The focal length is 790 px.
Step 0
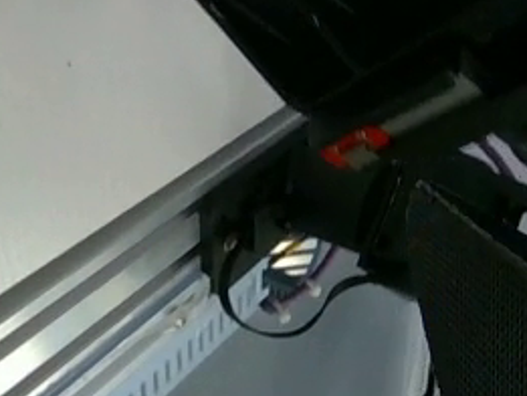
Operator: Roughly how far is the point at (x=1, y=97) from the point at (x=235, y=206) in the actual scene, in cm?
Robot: 20.0
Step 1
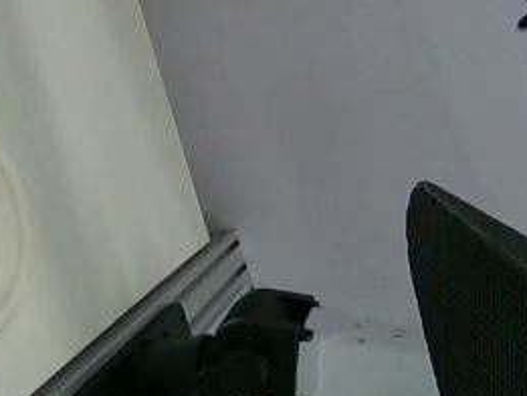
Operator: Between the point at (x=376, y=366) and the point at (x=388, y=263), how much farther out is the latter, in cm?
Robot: 32.4
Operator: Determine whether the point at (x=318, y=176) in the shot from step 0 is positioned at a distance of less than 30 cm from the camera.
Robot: Nope.
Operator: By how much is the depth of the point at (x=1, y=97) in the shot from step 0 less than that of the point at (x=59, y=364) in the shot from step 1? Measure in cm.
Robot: 26.1
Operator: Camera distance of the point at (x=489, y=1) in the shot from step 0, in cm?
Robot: 17.8
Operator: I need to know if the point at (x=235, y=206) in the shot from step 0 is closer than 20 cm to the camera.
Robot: Nope.
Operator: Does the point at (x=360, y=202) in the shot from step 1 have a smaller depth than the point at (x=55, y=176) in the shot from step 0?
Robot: Nope.
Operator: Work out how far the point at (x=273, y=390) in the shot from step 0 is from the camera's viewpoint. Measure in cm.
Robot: 64.4
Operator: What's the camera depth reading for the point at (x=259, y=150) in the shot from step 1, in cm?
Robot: 91.6
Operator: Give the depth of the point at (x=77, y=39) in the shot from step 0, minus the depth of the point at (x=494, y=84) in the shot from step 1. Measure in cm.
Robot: -49.1
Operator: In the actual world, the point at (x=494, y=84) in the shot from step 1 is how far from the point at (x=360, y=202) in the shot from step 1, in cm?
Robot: 19.0
